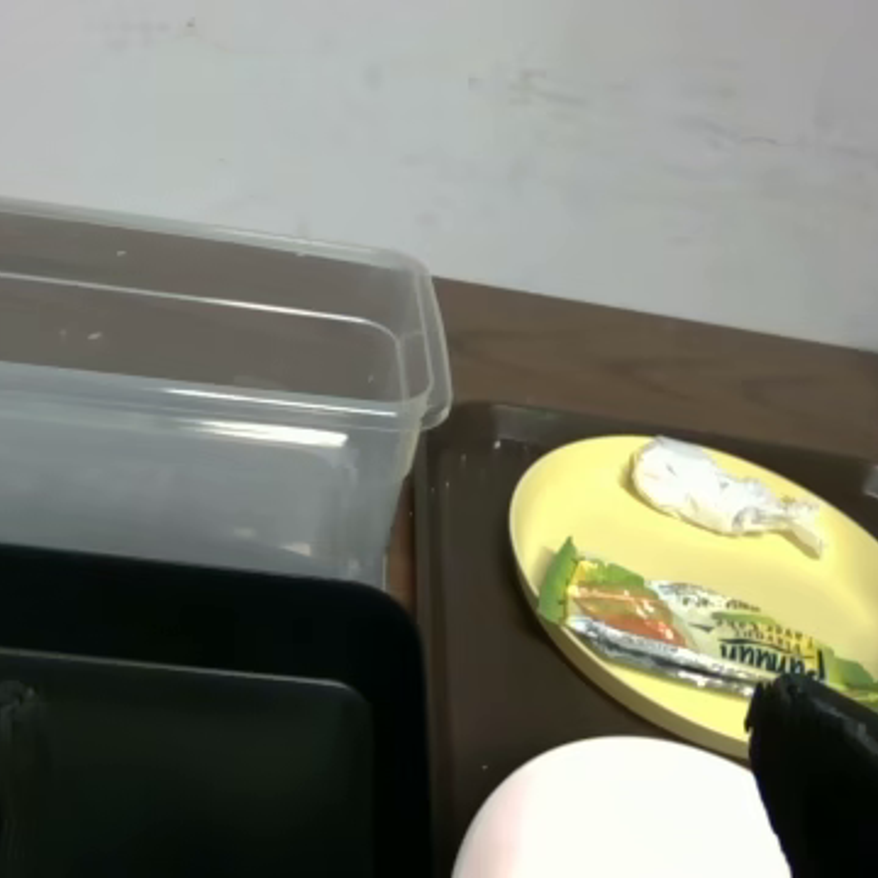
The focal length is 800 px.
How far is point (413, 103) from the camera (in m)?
0.54
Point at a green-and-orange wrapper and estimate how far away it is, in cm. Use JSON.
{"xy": [708, 640], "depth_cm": 31.3}
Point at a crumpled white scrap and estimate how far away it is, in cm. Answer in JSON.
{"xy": [720, 488], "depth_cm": 38.3}
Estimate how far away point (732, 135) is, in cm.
54.2
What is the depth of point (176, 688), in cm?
27.1
